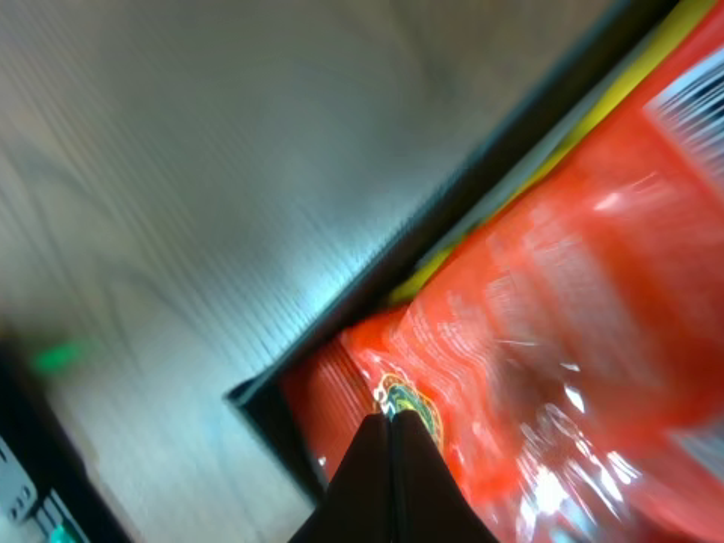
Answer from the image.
depth of point <272, 263>
Tell me briefly.
The scene depth at point <272, 263> is 245 mm.
Where along the depth axis is point <237, 267>, counting from the camera? Tell me briefly.
The range from the camera to point <237, 267> is 256 mm.
Which one is farther, camera-wise: point <112, 151> or point <101, 493>? Use a full sentence.
Comparing point <112, 151> with point <101, 493>, the object at greater depth is point <101, 493>.
Which one is deeper in the image, point <228, 153> or point <24, 35>? Use a full sentence.
Between point <24, 35> and point <228, 153>, the one lying at greater depth is point <24, 35>.
Depth reading at point <98, 127>? Tell me briefly.
Measured from the camera, point <98, 127> is 286 mm away.
